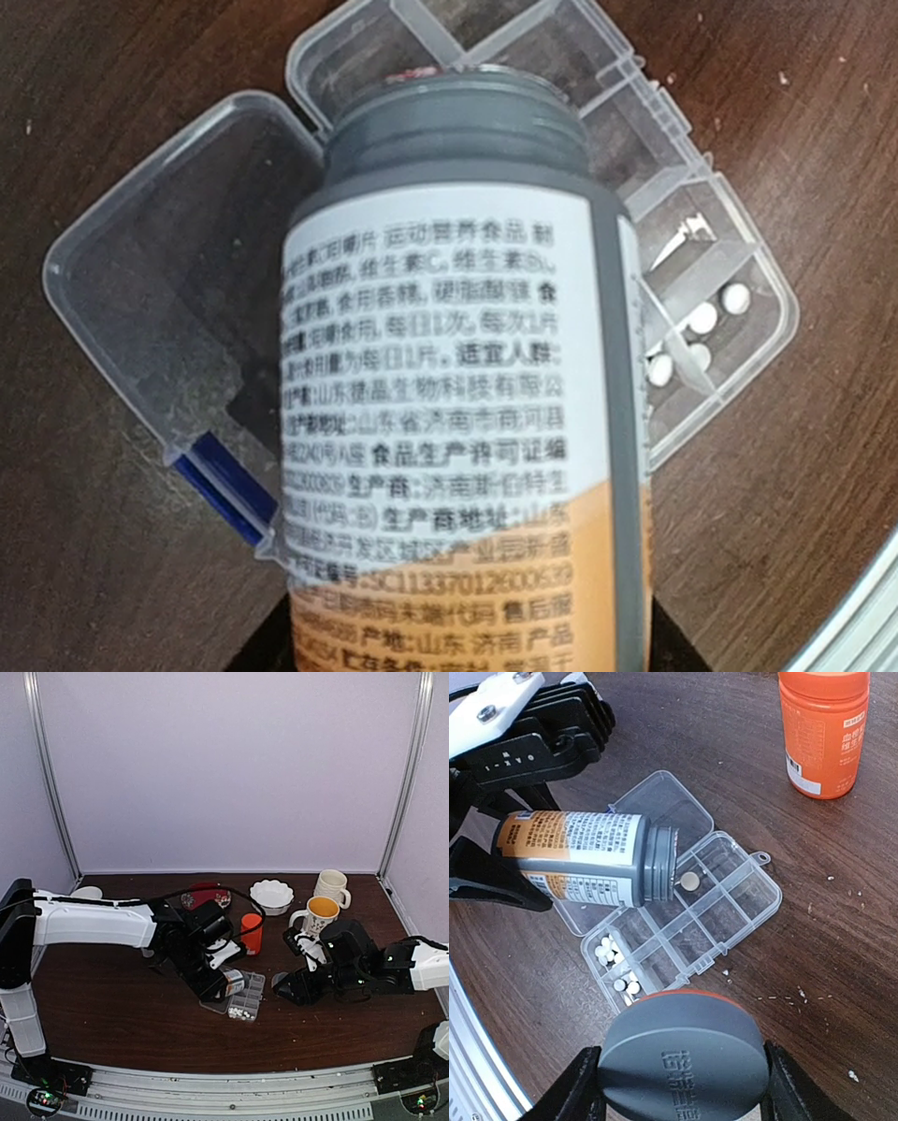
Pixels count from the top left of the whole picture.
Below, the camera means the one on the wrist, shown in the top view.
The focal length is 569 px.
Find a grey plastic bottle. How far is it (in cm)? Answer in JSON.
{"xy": [447, 397], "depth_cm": 5.4}
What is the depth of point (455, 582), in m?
0.050
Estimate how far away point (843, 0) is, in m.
0.136
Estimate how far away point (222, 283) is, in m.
0.129
